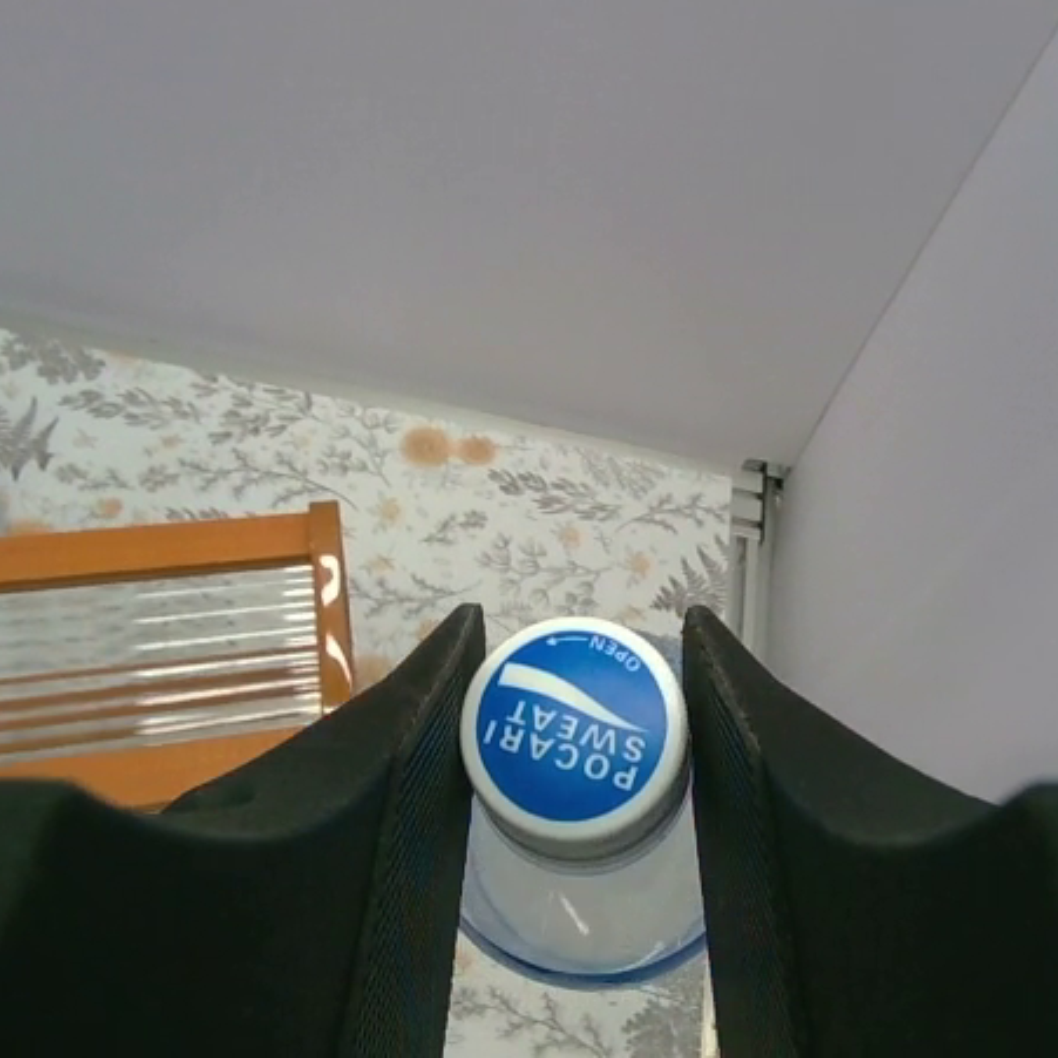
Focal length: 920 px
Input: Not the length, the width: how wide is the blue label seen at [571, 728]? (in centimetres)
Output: 2.4 centimetres
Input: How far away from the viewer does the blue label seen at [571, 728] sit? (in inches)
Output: 4.6 inches
